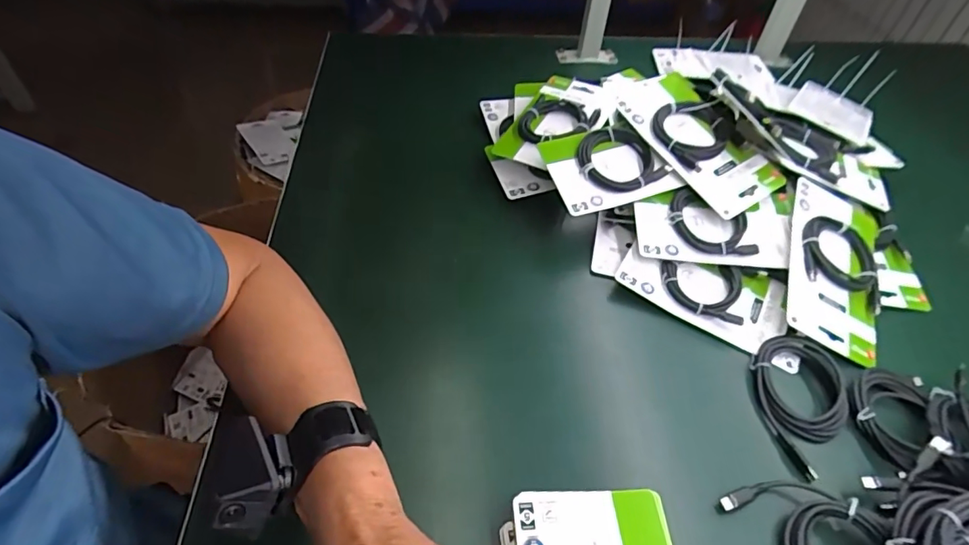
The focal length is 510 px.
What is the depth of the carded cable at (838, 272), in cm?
49.7
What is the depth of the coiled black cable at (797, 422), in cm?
42.2
